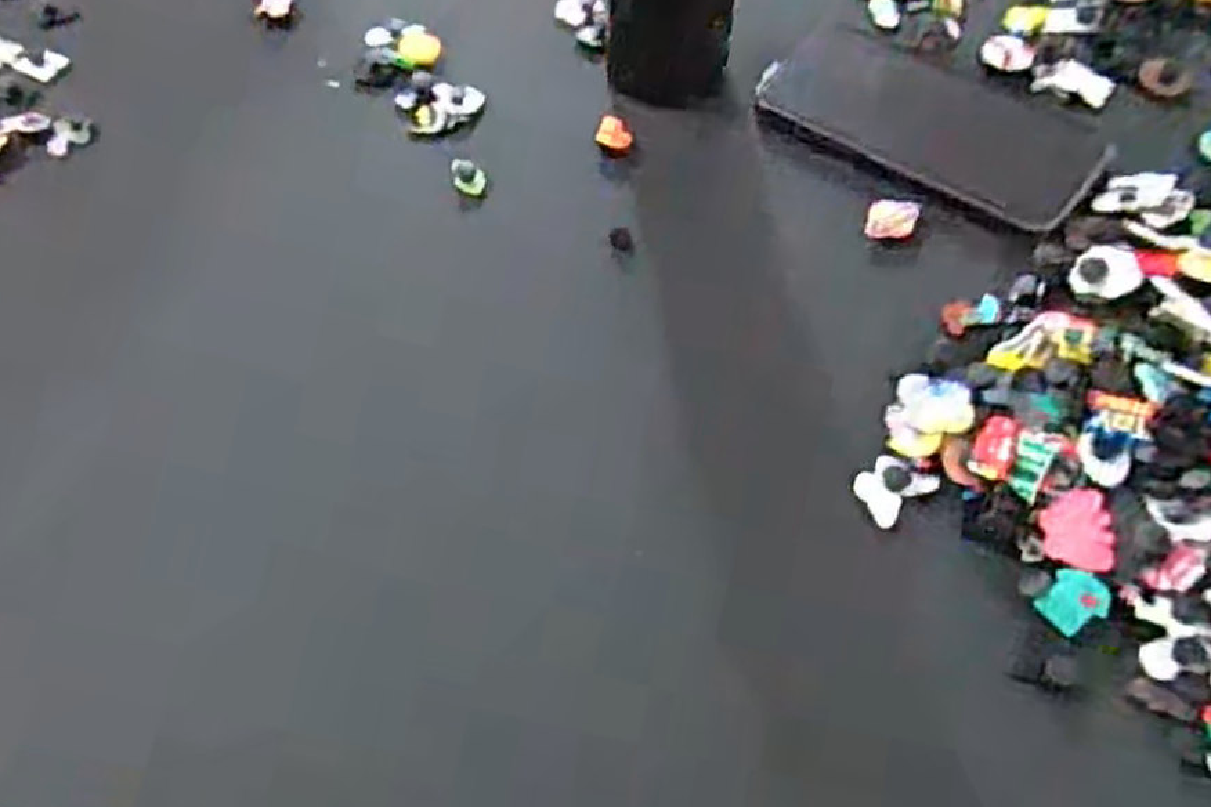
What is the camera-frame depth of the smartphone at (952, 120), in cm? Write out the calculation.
Edge pixels: (770, 66), (1090, 194)
True span across the line of sight ≈ 17.2 cm
Apparent span = √((1090 - 770)² + (194 - 66)²) = 345 px
Focal length ≈ 1090 px
Depth = focal length · true span / apparent span = 1090 · 17.2 / 345 = 54.3 cm
